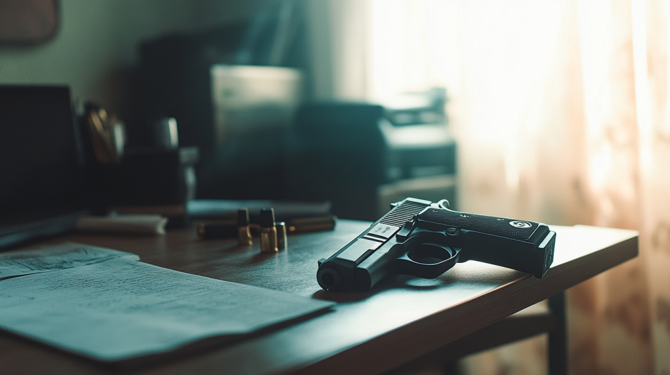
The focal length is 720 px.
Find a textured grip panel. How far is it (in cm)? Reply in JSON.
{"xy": [482, 223], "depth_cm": 61.8}
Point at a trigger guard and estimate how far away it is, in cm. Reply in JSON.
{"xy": [426, 268], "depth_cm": 58.8}
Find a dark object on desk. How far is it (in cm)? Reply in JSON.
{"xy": [435, 246], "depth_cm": 61.1}
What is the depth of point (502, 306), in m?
0.563
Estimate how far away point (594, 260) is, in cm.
68.6
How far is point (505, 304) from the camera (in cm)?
56.6
